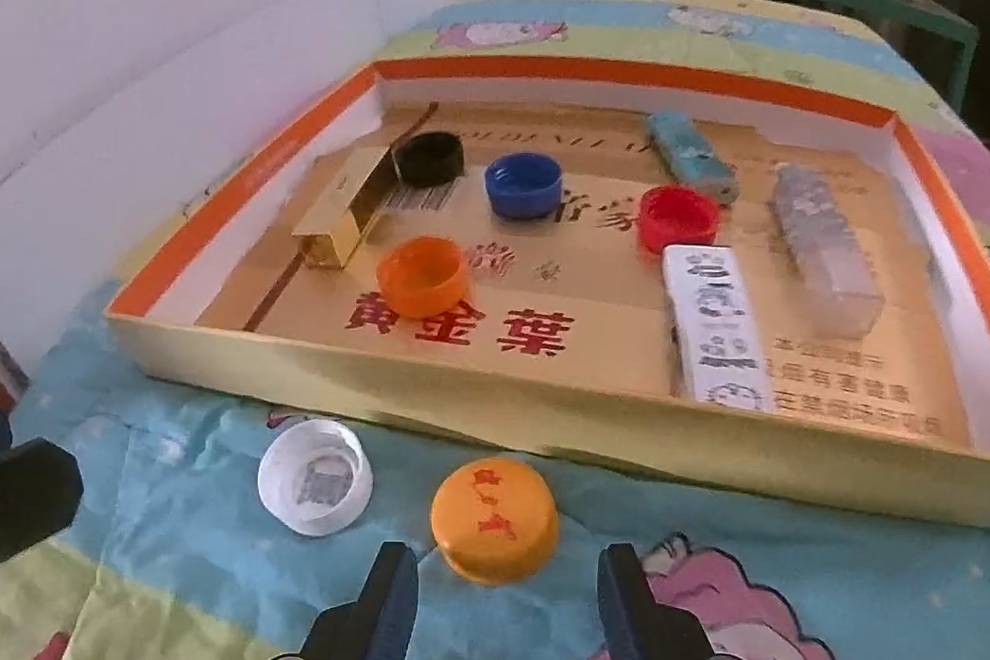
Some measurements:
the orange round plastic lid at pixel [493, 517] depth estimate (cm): 13
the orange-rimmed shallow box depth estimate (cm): 15
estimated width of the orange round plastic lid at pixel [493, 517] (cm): 3
